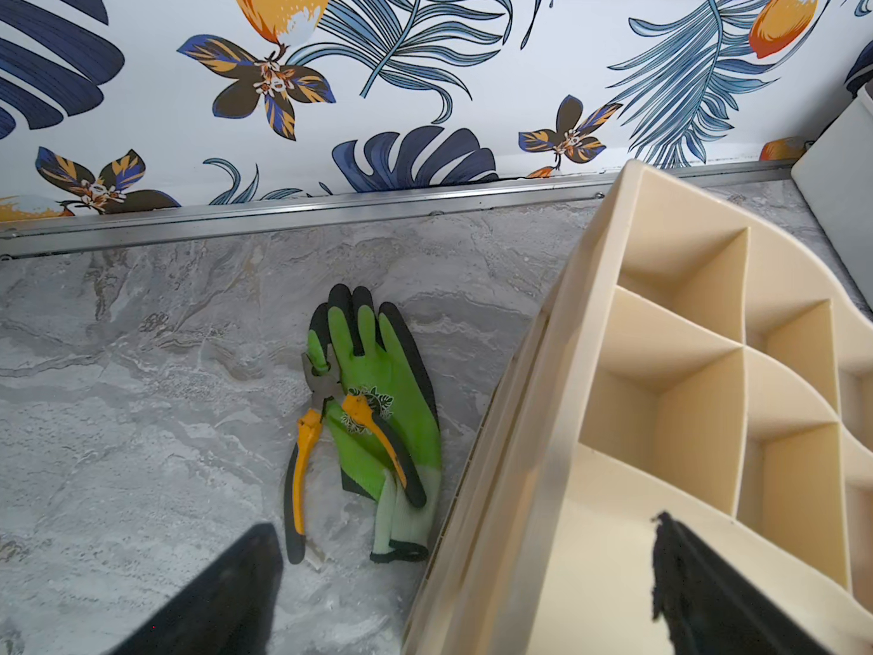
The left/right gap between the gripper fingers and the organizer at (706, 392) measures 8 cm to the right.
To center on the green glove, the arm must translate left.
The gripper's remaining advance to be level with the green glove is 27 cm.
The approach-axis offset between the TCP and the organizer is 6 cm.
